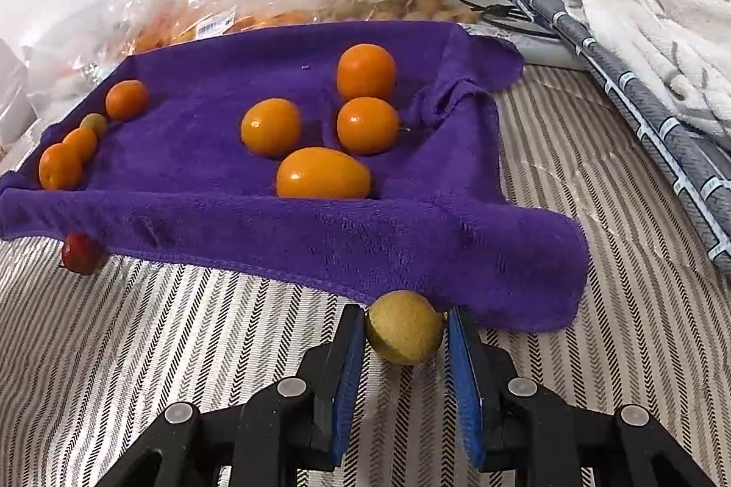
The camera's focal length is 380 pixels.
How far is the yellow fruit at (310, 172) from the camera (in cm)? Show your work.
Physical size ≈ 4.1 cm
Edge pixels: (277, 171), (369, 174)
Size in the image = √((369 − 277)² + (174 − 171)²) = 92 px
Depth = focal length × physical size / size in the image = 380 × 4.1 / 92 = 16.9 cm
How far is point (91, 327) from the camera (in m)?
0.133
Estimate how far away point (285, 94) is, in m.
0.252
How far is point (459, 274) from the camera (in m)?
0.131
